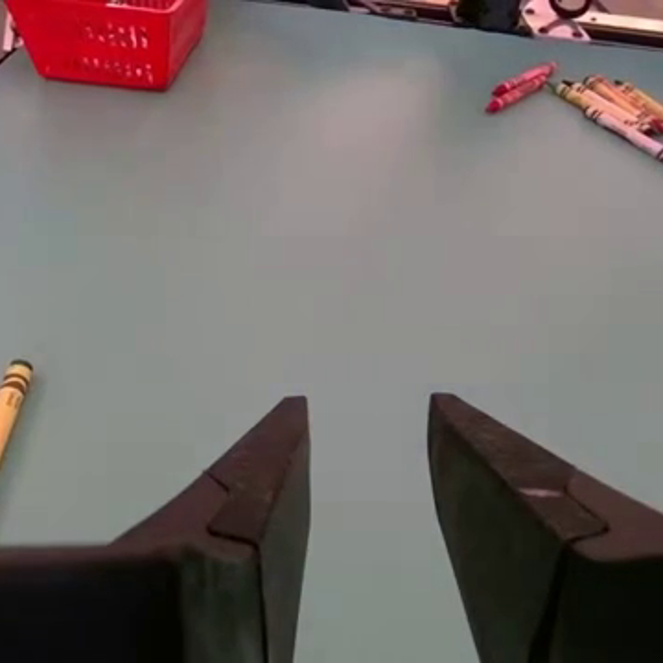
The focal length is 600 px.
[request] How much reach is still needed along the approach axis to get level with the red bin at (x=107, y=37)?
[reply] Around 319 millimetres to go.
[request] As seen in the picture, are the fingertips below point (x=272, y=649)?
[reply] No.
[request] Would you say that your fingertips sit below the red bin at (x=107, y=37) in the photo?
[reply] Yes.
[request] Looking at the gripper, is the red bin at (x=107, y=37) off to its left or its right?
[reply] left
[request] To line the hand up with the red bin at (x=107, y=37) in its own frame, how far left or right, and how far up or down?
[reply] Go 139 millimetres to the left and 96 millimetres up.
